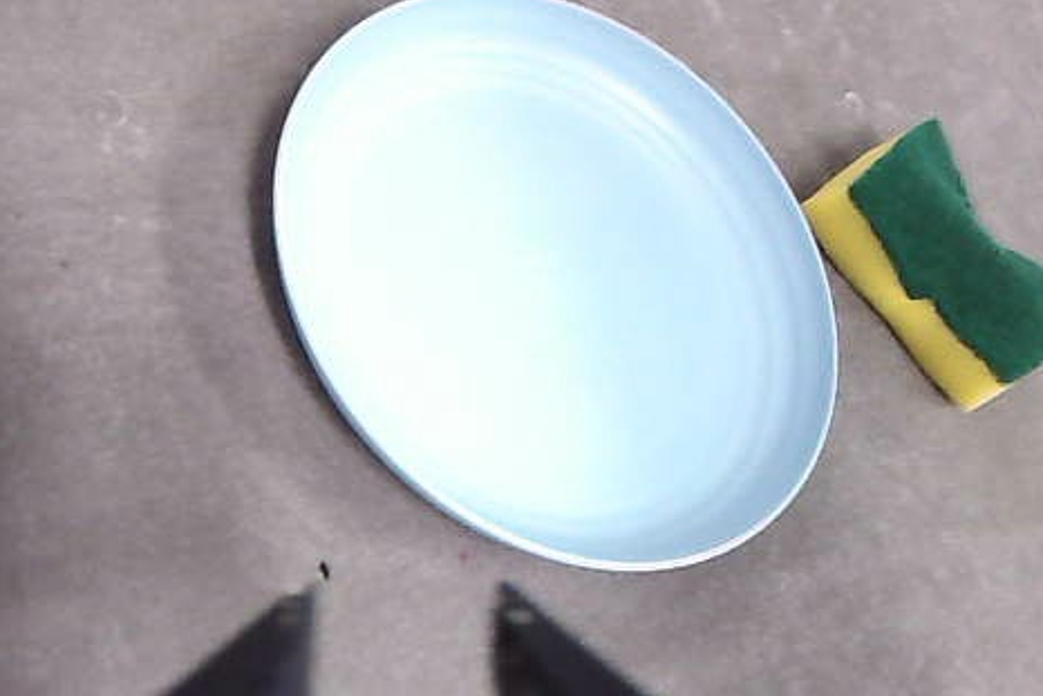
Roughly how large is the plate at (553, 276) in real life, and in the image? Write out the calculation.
Real span ≈ 20.2 cm
Edges: (326, 53), (782, 509)
Apparent span = √((782 - 326)² + (509 - 53)²) = 645 px
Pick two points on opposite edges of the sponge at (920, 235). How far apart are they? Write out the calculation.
Real span ≈ 10.1 cm
Edges: (857, 160), (1032, 367)
Apparent span = √((1032 - 857)² + (367 - 160)²) = 271 px
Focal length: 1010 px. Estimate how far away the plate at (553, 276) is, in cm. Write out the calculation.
Depth = focal length × real span / apparent span = 1010 × 20.2 / 645 = 31.6 cm
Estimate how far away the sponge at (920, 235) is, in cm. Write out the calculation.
Depth = focal length × real span / apparent span = 1010 × 10.1 / 271 = 37.6 cm
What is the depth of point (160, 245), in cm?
29.7
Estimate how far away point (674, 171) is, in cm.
37.7
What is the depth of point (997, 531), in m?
0.393
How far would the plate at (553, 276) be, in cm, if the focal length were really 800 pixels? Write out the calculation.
Depth = focal length × real span / apparent span = 800 × 20.2 / 645 = 25.1 cm
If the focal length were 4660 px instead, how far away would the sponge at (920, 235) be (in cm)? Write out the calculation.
Depth = focal length × real span / apparent span = 4660 × 10.1 / 271 = 173.7 cm
